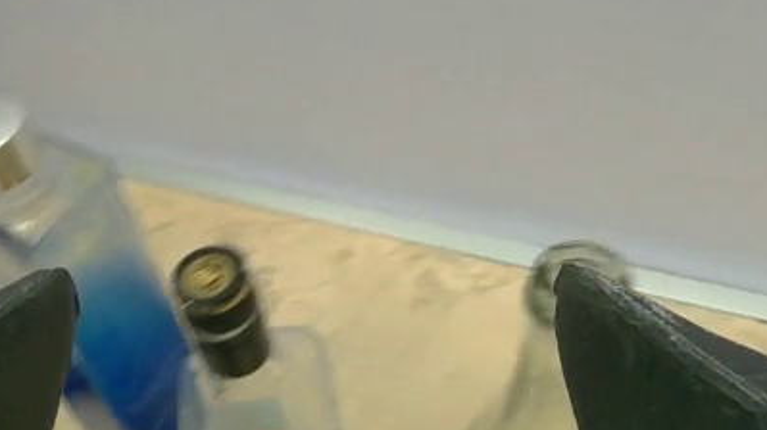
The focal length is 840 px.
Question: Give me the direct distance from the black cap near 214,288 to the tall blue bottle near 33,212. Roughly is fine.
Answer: 9 cm

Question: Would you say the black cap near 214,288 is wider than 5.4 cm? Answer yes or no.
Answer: No

